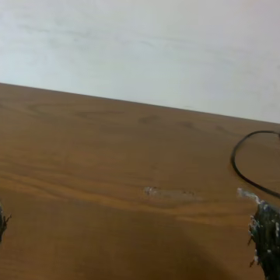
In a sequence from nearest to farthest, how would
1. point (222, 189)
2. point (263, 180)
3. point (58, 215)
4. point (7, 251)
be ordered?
point (7, 251)
point (58, 215)
point (222, 189)
point (263, 180)

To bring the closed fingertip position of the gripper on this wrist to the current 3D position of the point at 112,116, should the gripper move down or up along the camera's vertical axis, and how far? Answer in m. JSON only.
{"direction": "up", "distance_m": 0.085}

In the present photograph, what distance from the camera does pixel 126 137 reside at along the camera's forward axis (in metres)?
0.474

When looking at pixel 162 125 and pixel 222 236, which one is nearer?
pixel 222 236

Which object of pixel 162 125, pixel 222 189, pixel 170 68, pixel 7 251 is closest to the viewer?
pixel 7 251

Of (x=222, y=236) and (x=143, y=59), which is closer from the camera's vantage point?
(x=222, y=236)

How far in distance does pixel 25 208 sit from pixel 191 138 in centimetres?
33.1

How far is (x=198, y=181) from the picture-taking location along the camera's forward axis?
15.61 inches

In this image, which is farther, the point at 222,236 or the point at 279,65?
the point at 279,65

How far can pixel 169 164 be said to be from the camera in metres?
0.423

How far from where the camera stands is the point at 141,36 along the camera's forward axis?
1.792 feet

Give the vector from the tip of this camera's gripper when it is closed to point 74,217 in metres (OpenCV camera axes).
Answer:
(-0.072, 0.059, 0.206)

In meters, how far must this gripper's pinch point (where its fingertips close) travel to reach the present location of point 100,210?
0.233

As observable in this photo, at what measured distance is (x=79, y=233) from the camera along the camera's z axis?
11.18 inches

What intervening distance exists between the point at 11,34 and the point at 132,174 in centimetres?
44.0

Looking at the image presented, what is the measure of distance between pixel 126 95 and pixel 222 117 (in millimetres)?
238

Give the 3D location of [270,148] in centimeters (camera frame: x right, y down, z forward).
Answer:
(25.9, 1.6, 52.3)

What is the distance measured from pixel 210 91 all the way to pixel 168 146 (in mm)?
215

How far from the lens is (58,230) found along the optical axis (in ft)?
0.926

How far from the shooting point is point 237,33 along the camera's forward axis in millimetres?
537

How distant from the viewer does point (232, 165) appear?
450mm

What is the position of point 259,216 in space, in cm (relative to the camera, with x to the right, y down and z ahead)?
(4.3, 2.8, 9.5)

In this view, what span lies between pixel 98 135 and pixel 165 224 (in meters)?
0.220

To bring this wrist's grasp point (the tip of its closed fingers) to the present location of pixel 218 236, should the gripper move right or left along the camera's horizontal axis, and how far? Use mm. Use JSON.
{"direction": "right", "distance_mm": 102}

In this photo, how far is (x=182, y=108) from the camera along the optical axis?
24.77 inches

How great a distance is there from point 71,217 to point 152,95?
0.390m

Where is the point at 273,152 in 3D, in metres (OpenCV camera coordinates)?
(0.259, 0.025, 0.510)
